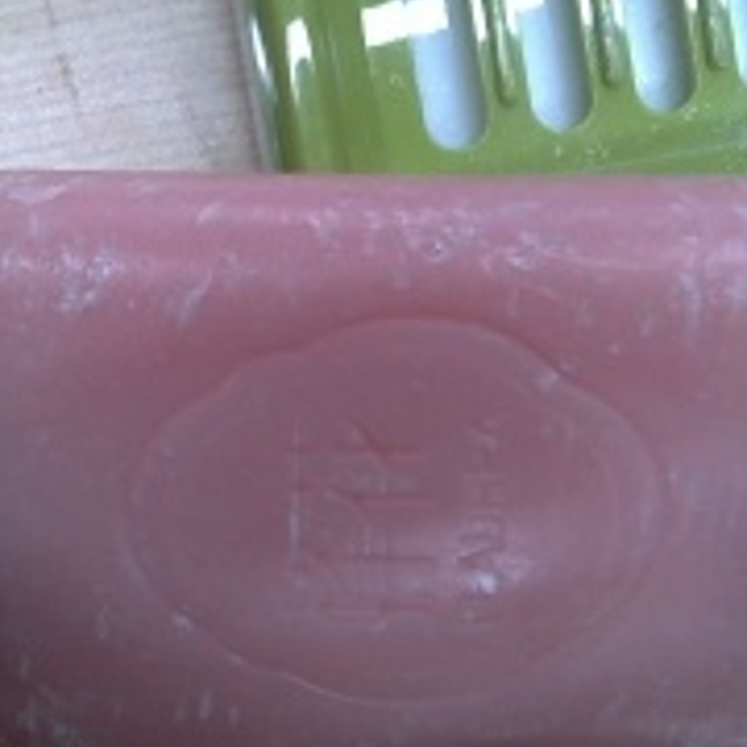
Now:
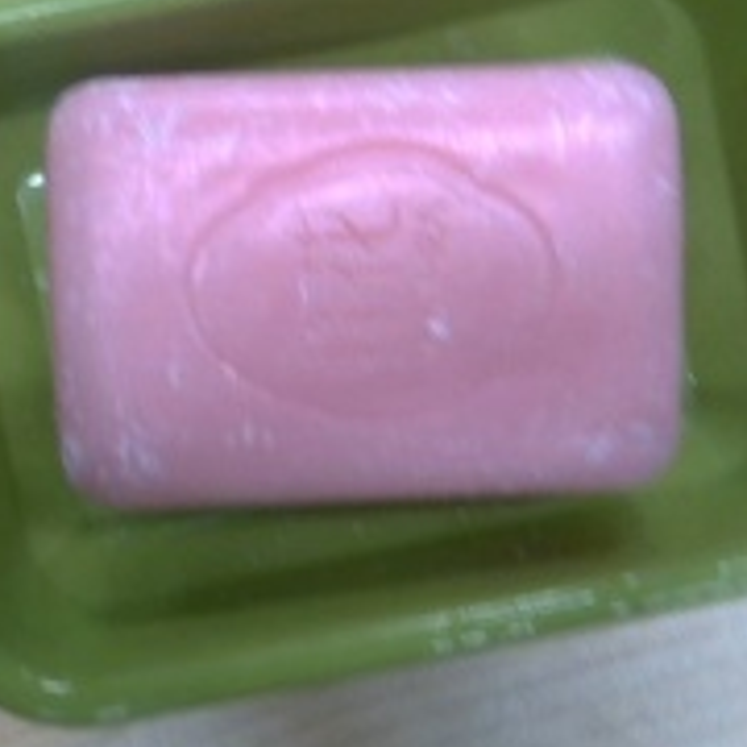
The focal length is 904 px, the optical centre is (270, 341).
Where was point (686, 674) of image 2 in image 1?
out of view
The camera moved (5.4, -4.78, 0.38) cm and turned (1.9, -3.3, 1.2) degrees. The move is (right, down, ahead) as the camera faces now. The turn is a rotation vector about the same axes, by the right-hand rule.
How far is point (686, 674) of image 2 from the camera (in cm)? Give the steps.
Same point in image 1: out of view, so can't triangulate
Estimated depth ≈ 14.9 cm
